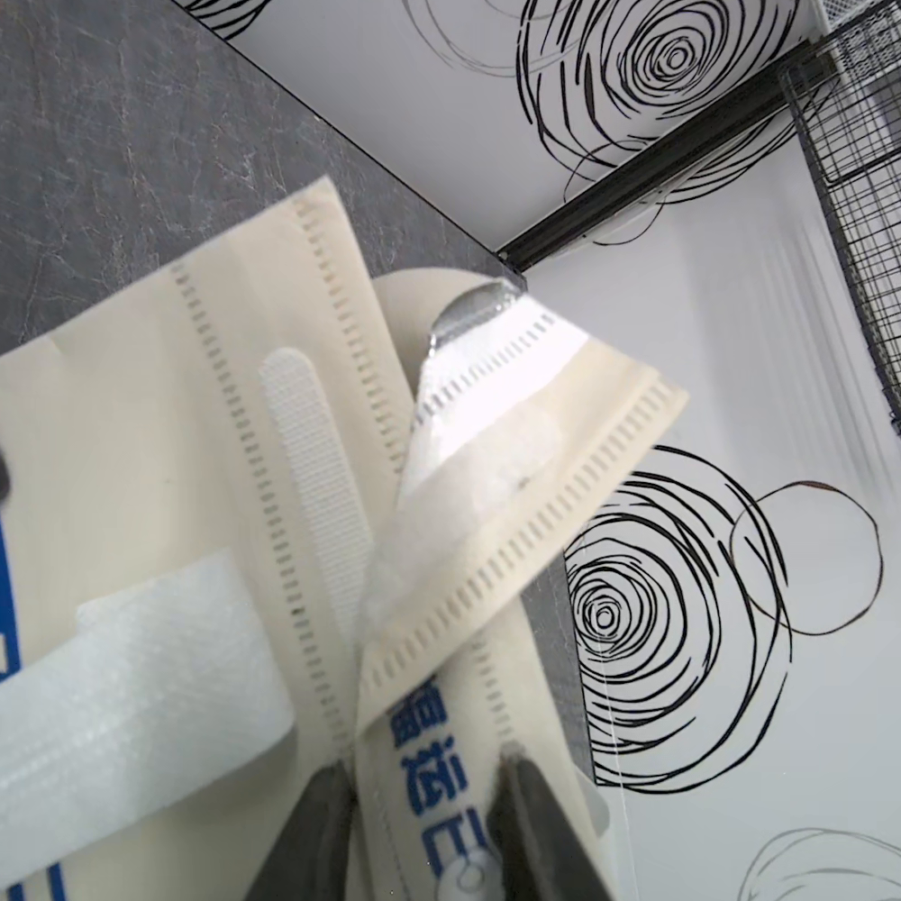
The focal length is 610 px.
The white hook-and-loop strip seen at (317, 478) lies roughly 49 millimeters from the fingertips.
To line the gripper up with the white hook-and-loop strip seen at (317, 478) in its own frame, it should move 17 millimeters left and 43 millimeters up.
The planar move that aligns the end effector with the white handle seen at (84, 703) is 57 millimeters left and 8 millimeters up.
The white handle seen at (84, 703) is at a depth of 99 millimeters.
